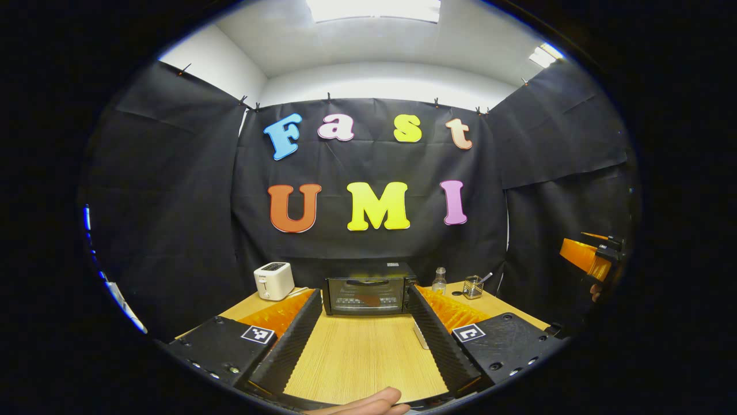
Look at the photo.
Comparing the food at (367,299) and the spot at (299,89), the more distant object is the spot at (299,89).
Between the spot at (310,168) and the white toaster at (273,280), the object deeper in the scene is the spot at (310,168).
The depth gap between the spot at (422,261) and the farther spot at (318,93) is 14 cm.
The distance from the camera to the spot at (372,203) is 95 cm.
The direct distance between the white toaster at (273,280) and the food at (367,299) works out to 38 cm.
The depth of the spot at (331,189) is 94 cm.
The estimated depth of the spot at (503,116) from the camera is 88 cm.
